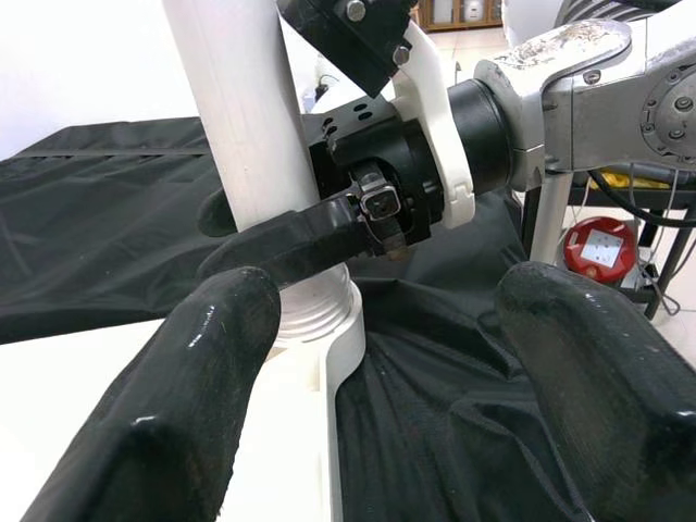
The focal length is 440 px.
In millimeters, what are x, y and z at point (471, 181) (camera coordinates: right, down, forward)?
(42, -30, 163)

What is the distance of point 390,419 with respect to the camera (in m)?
0.208

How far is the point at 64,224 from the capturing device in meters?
0.391

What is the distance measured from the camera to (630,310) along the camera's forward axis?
7.1 centimetres

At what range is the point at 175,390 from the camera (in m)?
0.059

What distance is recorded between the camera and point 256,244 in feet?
0.542

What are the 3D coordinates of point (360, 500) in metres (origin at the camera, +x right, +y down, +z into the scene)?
(0.001, 0.100, 0.182)

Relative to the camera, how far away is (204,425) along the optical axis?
0.061m

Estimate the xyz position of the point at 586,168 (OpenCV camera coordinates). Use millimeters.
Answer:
(94, -38, 180)

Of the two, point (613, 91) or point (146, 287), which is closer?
point (613, 91)

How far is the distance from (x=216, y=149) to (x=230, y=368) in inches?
5.19

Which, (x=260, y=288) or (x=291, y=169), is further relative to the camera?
(x=291, y=169)

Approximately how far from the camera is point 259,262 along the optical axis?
164mm

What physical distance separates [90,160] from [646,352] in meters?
0.604

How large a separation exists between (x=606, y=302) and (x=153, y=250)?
0.328 m

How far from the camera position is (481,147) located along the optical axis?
17.0 centimetres

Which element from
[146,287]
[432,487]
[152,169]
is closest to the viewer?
[432,487]

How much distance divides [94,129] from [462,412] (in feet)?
2.109

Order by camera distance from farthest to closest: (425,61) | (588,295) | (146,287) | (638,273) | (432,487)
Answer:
(638,273)
(146,287)
(432,487)
(425,61)
(588,295)

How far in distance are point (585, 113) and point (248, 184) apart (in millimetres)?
133

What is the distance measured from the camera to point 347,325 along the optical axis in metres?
0.226

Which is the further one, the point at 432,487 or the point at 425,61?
the point at 432,487

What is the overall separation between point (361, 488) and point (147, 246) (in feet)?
0.822
